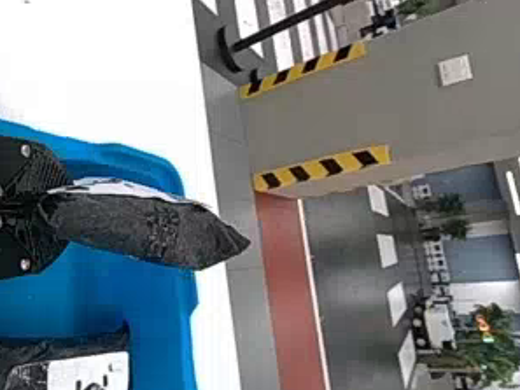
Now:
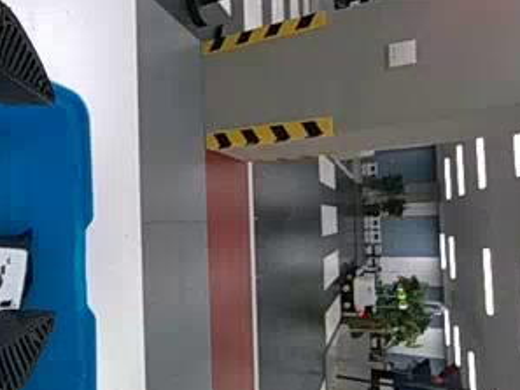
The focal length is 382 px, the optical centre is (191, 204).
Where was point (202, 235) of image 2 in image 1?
[260, 280]
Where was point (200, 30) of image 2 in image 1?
[236, 76]
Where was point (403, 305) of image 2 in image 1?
[488, 338]
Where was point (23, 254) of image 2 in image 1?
[124, 356]
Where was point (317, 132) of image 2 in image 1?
[372, 161]
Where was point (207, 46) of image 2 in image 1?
[245, 90]
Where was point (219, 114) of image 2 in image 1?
[266, 155]
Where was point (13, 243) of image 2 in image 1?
[112, 346]
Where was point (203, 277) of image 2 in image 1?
[267, 325]
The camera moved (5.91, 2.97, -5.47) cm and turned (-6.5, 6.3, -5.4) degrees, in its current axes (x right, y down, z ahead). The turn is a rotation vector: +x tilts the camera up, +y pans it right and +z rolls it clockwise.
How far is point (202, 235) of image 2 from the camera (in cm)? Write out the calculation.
Same point in image 1: (260, 280)
Lens distortion: small
Without the rotation = (260, 280) rotated by (6.5, -6.3, 5.4) degrees = (211, 239)
Disparity in x = 211 - 202 = 9 px, too small to triangulate
Estimated depth ≈ 242.1 cm
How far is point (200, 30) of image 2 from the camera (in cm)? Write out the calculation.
Same point in image 1: (236, 76)
Lens distortion: small
Without the rotation = (236, 76) rotated by (6.5, -6.3, 5.4) degrees = (209, 30)
Disparity in x = 209 - 200 = 9 px, too small to triangulate
Estimated depth ≈ 257.6 cm
